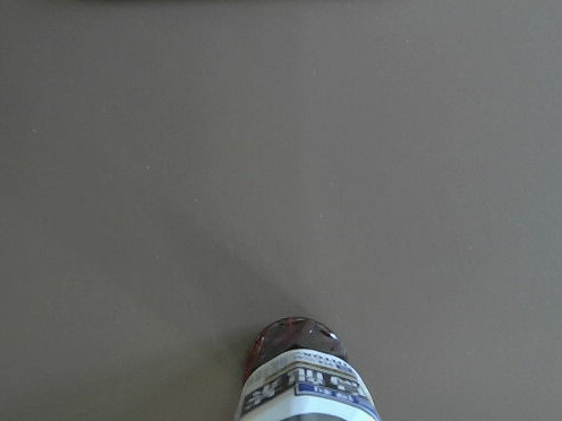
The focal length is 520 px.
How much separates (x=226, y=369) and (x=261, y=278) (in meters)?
0.06

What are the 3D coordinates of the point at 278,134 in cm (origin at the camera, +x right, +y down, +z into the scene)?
(-0.2, -5.1, 35.3)

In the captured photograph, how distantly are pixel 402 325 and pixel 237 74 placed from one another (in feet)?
0.66

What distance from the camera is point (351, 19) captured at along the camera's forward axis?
0.36 metres

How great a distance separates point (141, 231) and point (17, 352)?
11.4 cm

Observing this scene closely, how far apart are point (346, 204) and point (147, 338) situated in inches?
6.25

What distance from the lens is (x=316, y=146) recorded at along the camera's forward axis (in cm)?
35.2

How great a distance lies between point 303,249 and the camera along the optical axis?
1.143 feet

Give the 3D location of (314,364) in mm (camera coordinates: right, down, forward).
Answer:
(16, 72, 245)

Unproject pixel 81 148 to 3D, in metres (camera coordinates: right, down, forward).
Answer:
(-0.135, -0.042, 0.351)

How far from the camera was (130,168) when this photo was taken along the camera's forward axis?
1.150ft

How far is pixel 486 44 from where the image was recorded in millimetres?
358

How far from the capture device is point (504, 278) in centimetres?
34.8

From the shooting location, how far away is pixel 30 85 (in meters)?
0.35

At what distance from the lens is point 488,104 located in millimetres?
355

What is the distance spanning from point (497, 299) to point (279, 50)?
0.727 ft

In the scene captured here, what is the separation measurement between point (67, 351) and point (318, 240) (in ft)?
0.60

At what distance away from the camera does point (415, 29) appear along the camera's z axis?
358mm
